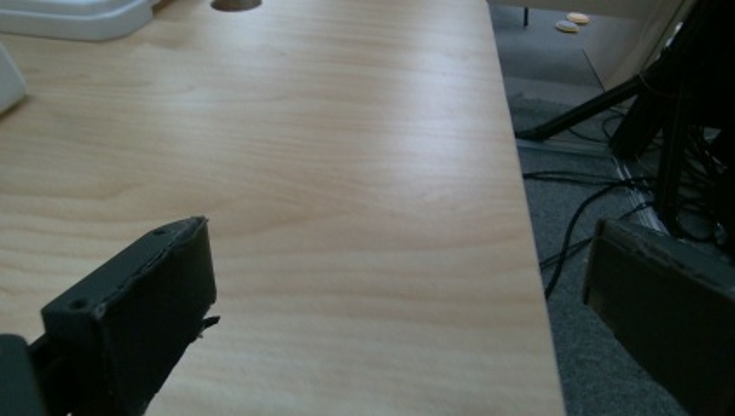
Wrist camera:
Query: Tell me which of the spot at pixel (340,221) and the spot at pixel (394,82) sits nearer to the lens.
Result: the spot at pixel (340,221)
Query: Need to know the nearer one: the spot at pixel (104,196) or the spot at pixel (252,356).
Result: That's the spot at pixel (252,356).
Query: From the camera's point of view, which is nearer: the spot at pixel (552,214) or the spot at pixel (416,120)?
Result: That's the spot at pixel (416,120).
